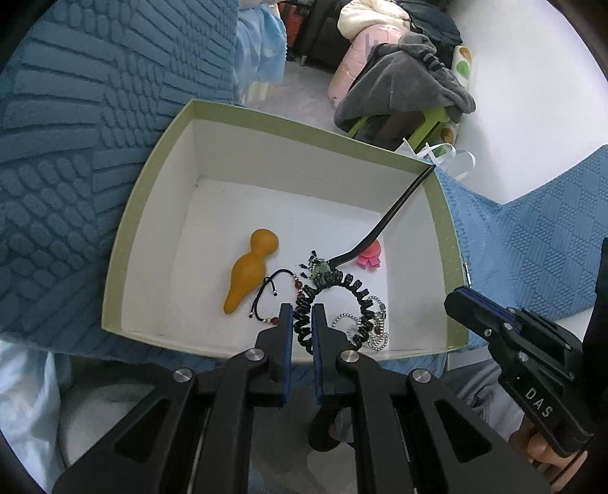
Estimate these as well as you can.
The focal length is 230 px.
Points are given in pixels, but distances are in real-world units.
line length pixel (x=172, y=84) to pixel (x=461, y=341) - 30.0 cm.
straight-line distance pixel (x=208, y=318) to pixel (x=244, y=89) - 43.5 cm.
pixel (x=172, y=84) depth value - 12.4 cm.
